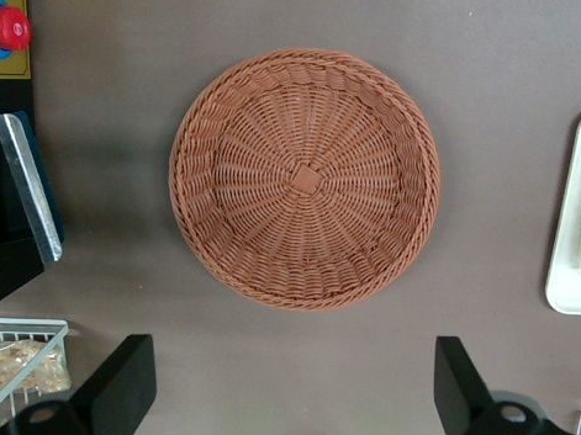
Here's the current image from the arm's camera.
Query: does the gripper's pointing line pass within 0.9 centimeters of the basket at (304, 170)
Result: nope
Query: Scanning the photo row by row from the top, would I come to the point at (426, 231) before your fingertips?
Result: yep
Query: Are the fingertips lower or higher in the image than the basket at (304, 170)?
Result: lower
